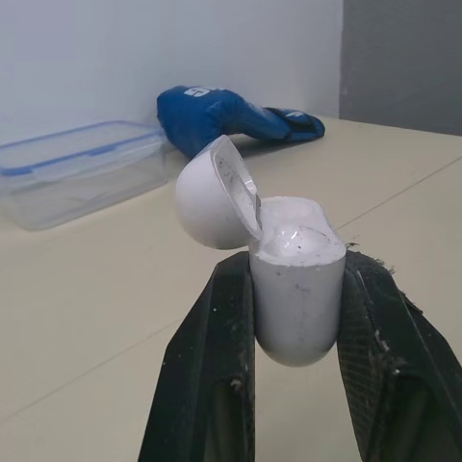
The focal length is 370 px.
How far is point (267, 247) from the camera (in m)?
0.078
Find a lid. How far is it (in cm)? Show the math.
Pixel: (217, 199)
Edges: (195, 158), (239, 246)
Size in pixels = √((239 - 195)² + (246 - 158)²) = 98 px
Physical size ≈ 2.1 cm
Distance = focal length × physical size / size in pixels = 370 × 2.1 / 98 = 7.9 cm
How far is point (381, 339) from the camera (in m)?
0.063
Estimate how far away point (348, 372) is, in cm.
7.3
